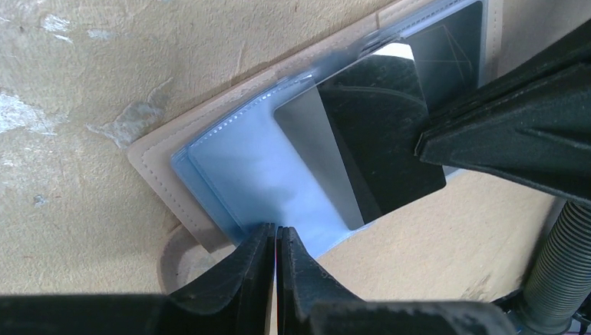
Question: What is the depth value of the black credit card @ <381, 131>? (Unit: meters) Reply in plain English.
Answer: Around 0.141 meters.

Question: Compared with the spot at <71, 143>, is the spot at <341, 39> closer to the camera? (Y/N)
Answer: N

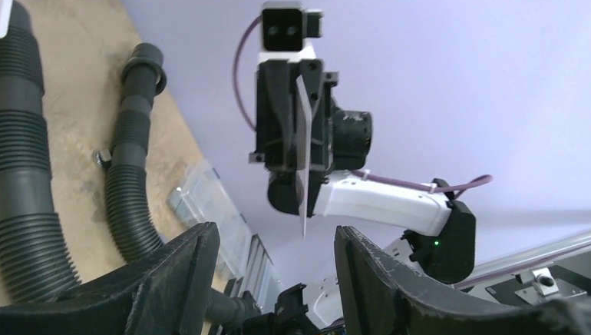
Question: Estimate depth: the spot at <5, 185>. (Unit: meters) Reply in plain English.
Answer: The spot at <5, 185> sits about 0.274 meters away.

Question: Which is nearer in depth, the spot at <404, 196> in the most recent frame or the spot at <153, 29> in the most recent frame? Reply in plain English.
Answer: The spot at <404, 196> in the most recent frame is the nearer one.

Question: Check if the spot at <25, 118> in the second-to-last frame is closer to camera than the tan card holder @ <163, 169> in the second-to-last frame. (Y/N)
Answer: Y

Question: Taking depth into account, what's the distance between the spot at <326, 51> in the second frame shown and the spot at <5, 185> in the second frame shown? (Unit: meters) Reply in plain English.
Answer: I get 0.597 meters.

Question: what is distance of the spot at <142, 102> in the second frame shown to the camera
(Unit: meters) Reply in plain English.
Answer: The depth is 0.499 meters.

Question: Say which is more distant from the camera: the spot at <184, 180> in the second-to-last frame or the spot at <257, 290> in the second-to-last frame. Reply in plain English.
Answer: The farther one is the spot at <184, 180> in the second-to-last frame.

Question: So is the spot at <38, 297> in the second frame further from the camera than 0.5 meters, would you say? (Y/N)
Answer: N

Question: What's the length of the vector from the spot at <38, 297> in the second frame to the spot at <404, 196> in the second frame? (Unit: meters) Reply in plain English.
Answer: ~0.397 meters

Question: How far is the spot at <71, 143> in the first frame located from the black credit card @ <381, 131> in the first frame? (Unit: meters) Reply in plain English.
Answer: The distance is about 0.114 meters.

